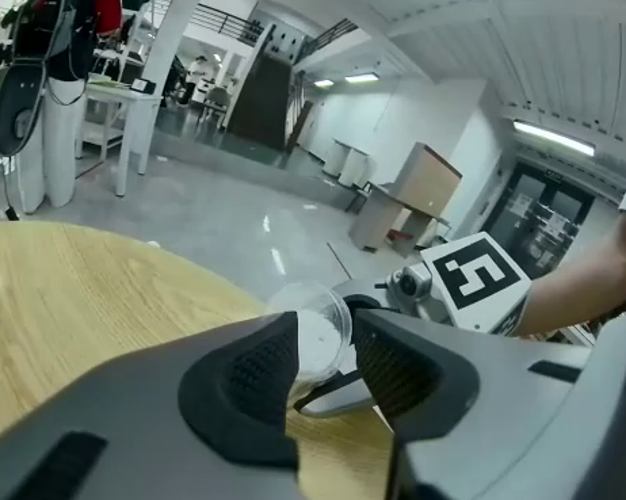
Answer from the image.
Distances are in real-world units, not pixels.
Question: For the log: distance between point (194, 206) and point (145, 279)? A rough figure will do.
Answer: 1.7 meters

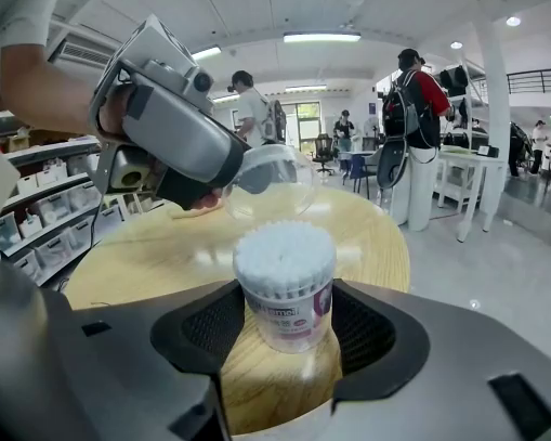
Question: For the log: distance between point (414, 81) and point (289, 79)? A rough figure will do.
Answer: 3.7 meters

